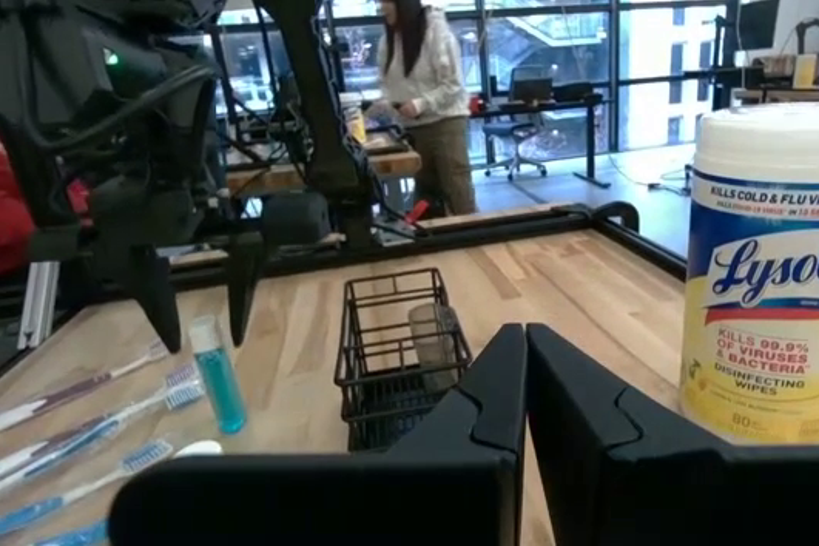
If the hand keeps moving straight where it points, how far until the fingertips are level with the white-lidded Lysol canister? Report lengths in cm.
15.7 centimeters

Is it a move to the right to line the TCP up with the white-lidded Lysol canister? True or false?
True

